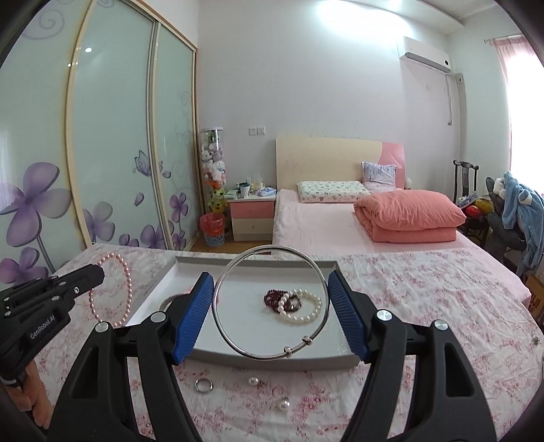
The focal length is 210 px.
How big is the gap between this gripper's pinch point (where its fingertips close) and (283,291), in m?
0.229

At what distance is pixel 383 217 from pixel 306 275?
0.864 m

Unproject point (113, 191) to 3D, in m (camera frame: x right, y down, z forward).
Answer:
(-0.959, -0.175, 1.003)

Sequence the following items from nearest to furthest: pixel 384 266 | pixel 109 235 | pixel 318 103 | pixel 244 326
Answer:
pixel 244 326, pixel 384 266, pixel 109 235, pixel 318 103

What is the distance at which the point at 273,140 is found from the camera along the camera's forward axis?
2.136m

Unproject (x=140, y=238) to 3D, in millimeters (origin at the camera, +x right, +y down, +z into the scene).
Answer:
(-931, 126, 1282)

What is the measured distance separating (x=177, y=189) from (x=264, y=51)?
177.6 cm

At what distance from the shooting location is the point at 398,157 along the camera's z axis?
1.991 meters

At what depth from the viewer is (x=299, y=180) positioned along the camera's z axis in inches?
85.48

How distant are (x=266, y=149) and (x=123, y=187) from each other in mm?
1502

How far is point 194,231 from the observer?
7.096 ft

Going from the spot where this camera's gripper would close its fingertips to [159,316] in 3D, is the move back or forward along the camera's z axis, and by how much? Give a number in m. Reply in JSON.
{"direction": "back", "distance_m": 0.058}

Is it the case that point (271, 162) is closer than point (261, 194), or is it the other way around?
point (261, 194)

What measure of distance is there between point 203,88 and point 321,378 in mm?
2571

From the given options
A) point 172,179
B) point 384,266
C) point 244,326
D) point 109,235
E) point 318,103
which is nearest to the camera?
point 244,326

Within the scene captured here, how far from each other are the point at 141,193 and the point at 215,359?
56.68 inches

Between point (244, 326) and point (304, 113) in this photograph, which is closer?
point (244, 326)

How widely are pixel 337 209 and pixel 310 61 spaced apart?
1667 millimetres

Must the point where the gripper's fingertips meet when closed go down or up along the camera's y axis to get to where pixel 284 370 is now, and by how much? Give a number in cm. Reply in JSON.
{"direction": "down", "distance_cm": 13.8}

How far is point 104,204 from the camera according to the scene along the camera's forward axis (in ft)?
3.044

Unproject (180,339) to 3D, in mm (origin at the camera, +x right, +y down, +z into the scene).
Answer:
(-35, 45, 65)

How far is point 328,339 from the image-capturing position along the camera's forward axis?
243 mm

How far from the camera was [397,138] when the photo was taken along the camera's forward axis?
2000 mm

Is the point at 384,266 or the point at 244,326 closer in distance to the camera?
the point at 244,326

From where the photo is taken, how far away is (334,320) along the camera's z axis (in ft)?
0.900

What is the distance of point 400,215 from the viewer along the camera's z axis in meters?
1.021

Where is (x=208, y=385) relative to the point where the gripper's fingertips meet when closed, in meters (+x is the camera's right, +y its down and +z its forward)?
(-0.075, 0.155, 0.050)
